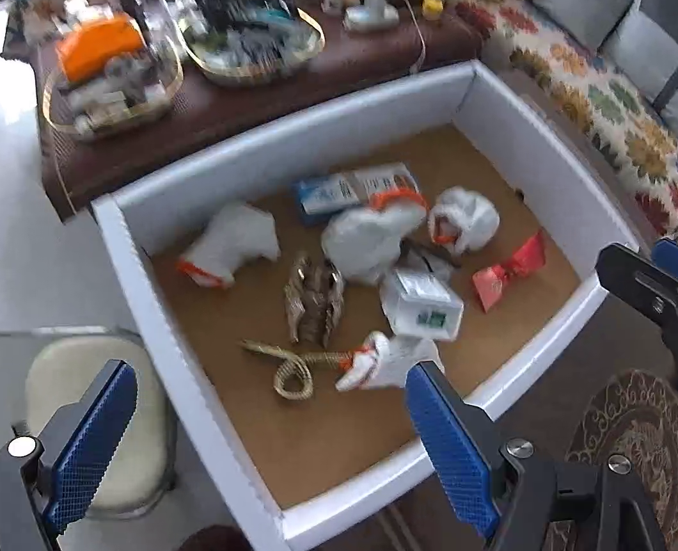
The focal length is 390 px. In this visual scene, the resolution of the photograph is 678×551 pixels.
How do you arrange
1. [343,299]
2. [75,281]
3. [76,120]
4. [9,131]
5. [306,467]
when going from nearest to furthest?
[306,467], [343,299], [76,120], [75,281], [9,131]

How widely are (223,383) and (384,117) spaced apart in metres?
0.333

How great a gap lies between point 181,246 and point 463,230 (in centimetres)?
29.3

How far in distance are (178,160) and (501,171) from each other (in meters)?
0.489

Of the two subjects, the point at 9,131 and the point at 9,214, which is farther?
the point at 9,131

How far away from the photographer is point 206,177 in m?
0.334

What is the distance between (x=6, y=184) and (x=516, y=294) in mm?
1397

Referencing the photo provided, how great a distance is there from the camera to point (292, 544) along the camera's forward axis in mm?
212

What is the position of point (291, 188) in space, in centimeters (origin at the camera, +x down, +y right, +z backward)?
(-9.8, -5.2, -43.4)

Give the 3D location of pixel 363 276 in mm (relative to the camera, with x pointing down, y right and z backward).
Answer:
(1, 24, -383)

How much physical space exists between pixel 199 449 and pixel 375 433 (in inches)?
6.81

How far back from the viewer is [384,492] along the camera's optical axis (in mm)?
236

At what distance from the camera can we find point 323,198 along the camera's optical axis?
1.328ft

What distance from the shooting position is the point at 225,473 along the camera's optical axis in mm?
223

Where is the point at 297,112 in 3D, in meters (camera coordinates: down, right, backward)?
(-0.286, -0.065, -0.650)

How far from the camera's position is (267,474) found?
313 millimetres

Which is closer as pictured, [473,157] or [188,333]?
[188,333]

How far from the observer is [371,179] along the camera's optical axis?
42.7 cm

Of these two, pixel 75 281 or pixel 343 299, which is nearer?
pixel 343 299

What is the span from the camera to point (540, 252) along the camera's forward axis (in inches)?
16.91

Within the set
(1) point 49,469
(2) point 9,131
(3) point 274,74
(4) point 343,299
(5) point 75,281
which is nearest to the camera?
(1) point 49,469

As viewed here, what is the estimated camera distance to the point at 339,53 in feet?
2.214

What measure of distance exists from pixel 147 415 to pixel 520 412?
539 millimetres
